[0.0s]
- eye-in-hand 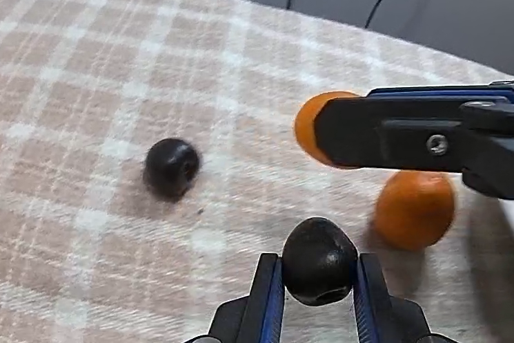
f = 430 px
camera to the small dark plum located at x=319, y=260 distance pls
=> ~11.4 centimeters
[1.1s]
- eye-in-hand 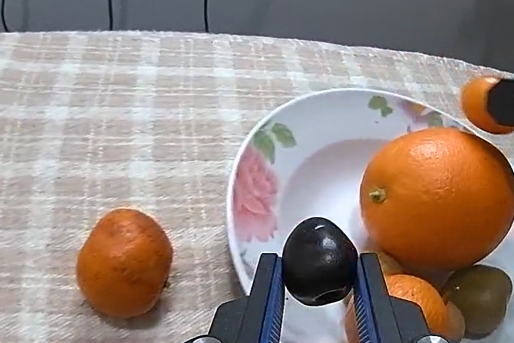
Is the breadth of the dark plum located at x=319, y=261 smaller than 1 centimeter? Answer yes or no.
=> no
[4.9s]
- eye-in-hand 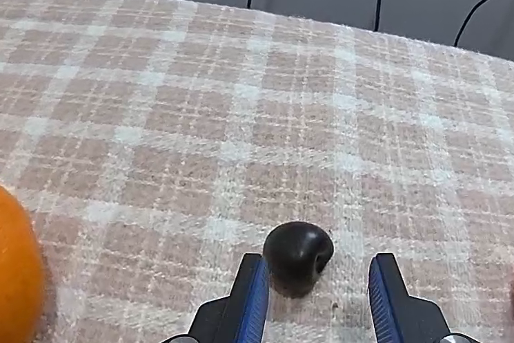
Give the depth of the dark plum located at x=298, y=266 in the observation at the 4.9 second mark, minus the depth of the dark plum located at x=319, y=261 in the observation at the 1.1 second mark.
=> 2.1 centimeters
